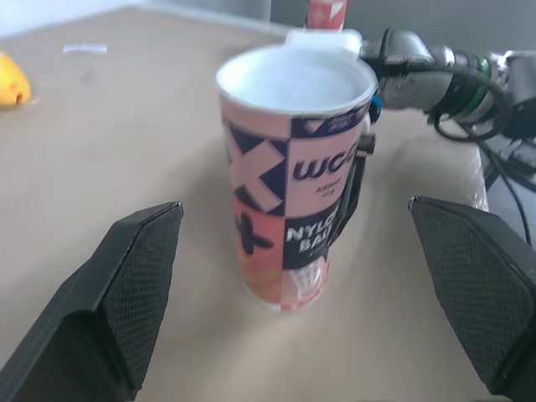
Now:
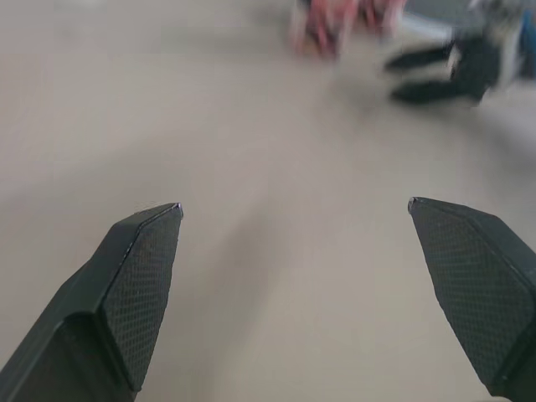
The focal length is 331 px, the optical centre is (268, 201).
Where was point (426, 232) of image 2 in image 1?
on the gripper
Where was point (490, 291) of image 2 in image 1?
on the gripper
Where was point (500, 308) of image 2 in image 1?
on the gripper
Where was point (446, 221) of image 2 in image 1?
on the gripper
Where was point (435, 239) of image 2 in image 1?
on the gripper
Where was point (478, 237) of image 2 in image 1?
on the gripper
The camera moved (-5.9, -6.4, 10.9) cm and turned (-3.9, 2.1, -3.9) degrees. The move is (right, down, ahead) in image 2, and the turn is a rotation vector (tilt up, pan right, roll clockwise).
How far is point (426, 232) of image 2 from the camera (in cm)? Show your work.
In image 1: it moves with the camera, so can't triangulate
Estimated depth ≈ 9.2 cm
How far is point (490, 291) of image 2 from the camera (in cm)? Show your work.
In image 1: it moves with the camera, so can't triangulate
Estimated depth ≈ 6.5 cm
